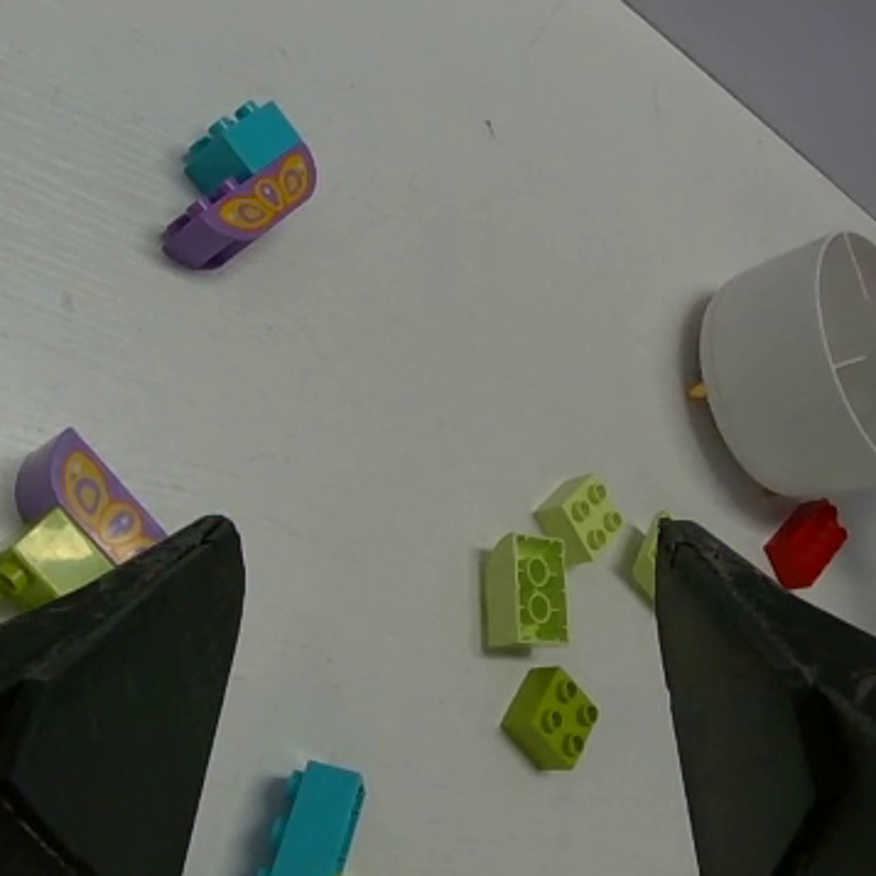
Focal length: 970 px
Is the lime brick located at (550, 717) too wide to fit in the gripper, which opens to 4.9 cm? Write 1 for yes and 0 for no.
0

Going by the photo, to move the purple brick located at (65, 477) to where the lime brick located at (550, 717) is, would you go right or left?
Right

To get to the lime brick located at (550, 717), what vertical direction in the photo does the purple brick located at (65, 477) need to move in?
Down

